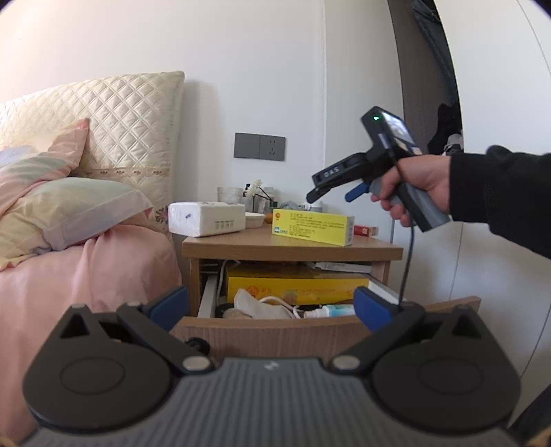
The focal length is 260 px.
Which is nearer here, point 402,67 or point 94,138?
point 94,138

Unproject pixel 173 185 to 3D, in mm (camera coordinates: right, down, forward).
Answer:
(-300, -130, 716)

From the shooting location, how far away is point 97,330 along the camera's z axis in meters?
0.064

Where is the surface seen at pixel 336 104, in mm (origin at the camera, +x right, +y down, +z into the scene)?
(232, -458, 834)

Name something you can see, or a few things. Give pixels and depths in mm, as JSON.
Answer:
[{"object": "open drawer", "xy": [269, 330], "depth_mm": 201}]

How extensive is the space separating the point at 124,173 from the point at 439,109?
127.2cm

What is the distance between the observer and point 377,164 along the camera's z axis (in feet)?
1.026

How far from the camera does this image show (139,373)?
0.050m

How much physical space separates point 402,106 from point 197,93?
0.814 m

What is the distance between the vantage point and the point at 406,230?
878 mm

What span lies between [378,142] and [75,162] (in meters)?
0.716

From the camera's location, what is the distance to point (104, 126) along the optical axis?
593mm

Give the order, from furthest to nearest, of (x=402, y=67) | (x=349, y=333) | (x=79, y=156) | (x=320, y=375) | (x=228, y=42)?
(x=402, y=67) → (x=228, y=42) → (x=79, y=156) → (x=349, y=333) → (x=320, y=375)

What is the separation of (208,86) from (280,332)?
0.842 m

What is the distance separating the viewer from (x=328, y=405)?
4.4 cm

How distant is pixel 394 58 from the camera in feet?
2.755

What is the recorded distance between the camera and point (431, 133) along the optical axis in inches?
36.07
